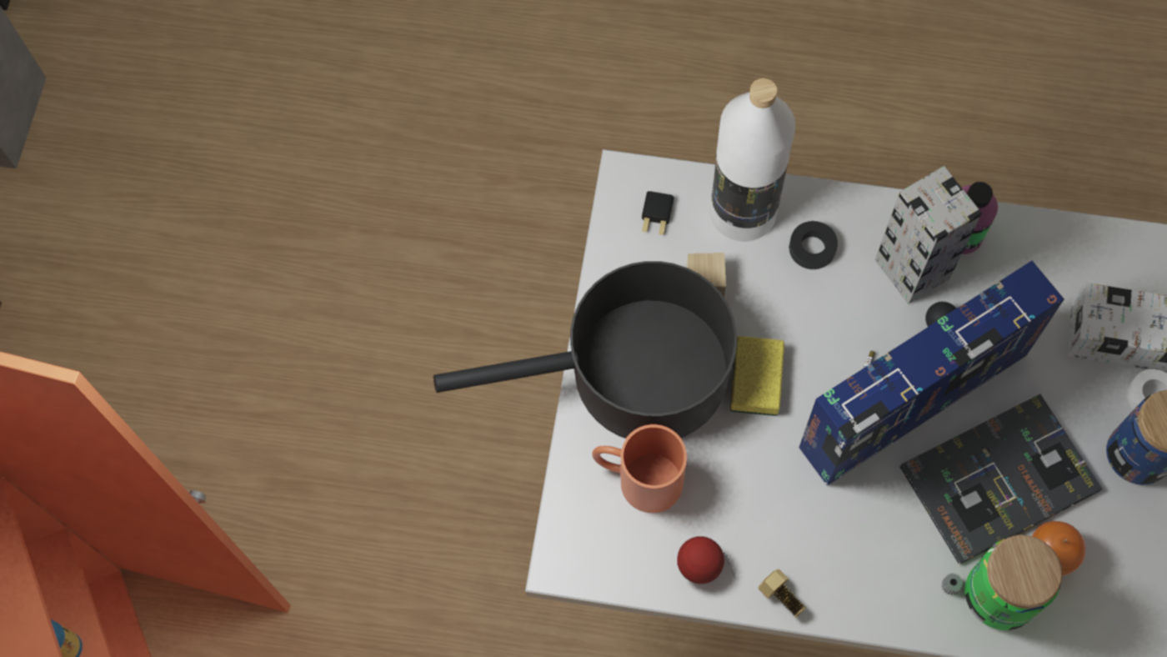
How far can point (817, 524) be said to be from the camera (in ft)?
6.300

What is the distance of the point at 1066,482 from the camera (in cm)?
192.4

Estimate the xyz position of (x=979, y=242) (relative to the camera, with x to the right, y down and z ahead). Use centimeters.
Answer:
(50.6, -11.0, 202.5)

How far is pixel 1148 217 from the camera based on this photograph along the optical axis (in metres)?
2.997

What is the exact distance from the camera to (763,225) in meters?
2.033

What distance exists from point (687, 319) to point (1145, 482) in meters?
0.592

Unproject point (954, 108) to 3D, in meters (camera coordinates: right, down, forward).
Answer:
(0.724, -0.429, 3.092)

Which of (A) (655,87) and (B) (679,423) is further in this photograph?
(A) (655,87)

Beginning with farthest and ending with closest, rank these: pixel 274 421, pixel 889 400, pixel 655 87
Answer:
pixel 655 87, pixel 274 421, pixel 889 400

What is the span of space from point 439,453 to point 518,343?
251mm

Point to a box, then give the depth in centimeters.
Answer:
(926,234), 186.3 centimeters

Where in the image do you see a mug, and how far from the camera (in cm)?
(649,466), 194.8 cm

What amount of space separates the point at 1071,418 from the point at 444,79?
1.589m

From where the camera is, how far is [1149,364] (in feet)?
6.465

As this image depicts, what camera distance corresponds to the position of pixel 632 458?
1941 millimetres

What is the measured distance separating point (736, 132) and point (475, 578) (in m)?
1.195

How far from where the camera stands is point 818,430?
72.53 inches

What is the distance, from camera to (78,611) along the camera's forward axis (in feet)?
8.032
